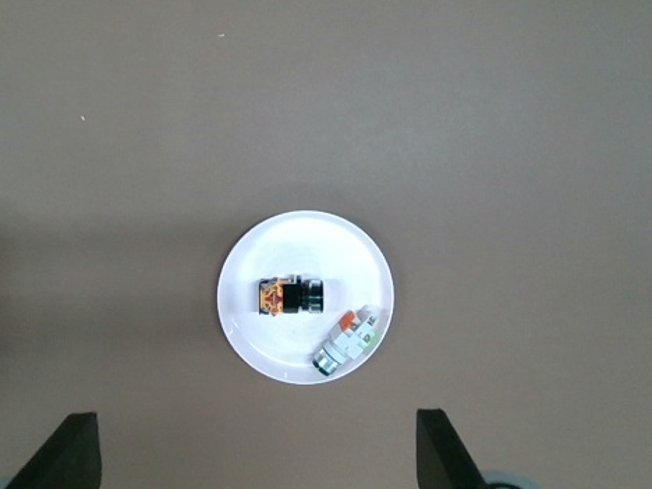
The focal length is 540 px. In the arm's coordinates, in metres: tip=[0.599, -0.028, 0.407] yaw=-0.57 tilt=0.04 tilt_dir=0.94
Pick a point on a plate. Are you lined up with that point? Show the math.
Plate: pixel (315, 244)
Going straight down, the gripper lands at: (278, 252)
Gap right in the image ≈ 0.039 m
Gap up in the image ≈ 0.007 m
Image right, in the arm's axes = (cos(yaw), sin(yaw)) = (cos(-0.57), sin(-0.57)) = (0.842, -0.540)
Image up, in the arm's axes = (-sin(yaw), cos(yaw)) = (0.540, 0.842)
Move = gap right × image right + gap up × image up = 0.039 × (0.842, -0.540) + 0.007 × (0.540, 0.842) = (0.037, -0.015) m
New position = tip + move = (0.599, -0.028) + (0.037, -0.015) = (0.636, -0.043) m
Length of the move = √(0.037² + (-0.015)²) = 0.040 m
Lined up (within 0.02 m)? 0.040 ≥ 0.02, so no
